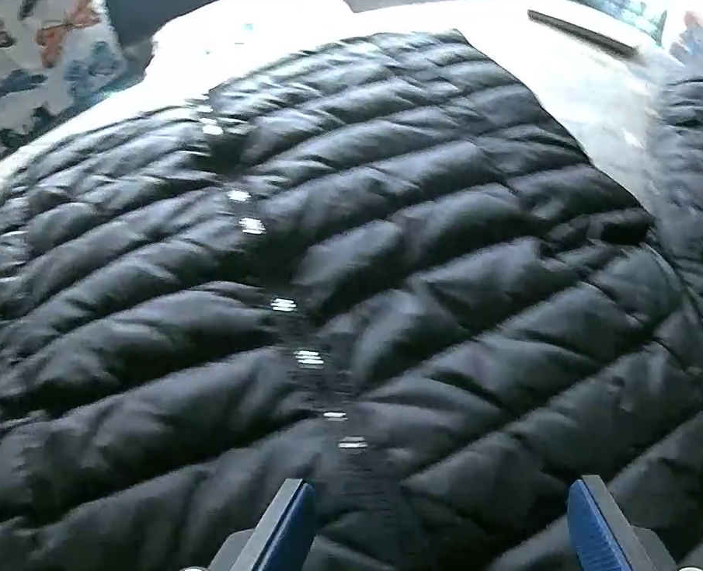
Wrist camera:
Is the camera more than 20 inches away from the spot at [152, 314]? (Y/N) N
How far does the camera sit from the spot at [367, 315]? 9.2 inches.
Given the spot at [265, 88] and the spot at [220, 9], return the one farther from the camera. The spot at [220, 9] is further away.
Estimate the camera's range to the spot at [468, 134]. I'd say 12.0 inches.
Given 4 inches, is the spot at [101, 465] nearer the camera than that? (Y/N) N
